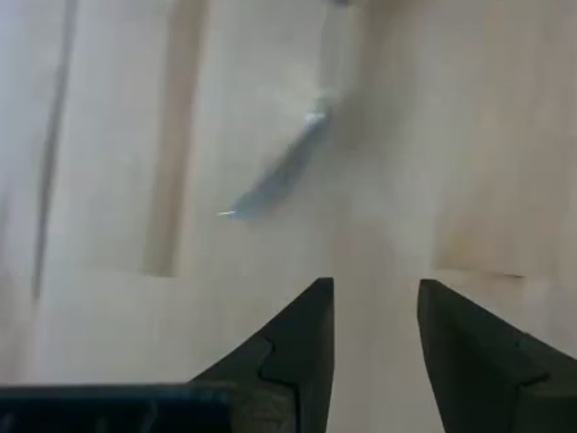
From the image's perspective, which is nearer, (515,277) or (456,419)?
(456,419)

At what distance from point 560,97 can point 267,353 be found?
0.14 metres

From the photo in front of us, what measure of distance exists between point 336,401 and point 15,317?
4.37 inches

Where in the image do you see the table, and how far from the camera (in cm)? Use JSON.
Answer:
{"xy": [374, 291], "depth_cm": 14.5}

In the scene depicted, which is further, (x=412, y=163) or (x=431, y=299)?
(x=412, y=163)

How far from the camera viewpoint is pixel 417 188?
145mm

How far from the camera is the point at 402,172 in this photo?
145 mm

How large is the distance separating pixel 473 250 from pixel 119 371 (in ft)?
0.42

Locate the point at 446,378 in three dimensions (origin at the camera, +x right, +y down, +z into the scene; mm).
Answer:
(31, 32, 81)

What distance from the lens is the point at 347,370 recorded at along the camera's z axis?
14.5 cm

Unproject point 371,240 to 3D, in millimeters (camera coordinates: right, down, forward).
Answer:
(29, 8, 145)

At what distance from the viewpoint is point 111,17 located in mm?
153

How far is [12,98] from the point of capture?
0.15 m

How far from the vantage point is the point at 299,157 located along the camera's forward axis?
0.485 ft

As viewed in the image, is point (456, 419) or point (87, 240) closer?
point (456, 419)

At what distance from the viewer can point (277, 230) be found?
0.15 metres

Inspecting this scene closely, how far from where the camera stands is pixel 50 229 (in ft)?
0.50

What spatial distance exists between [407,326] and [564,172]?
0.258ft
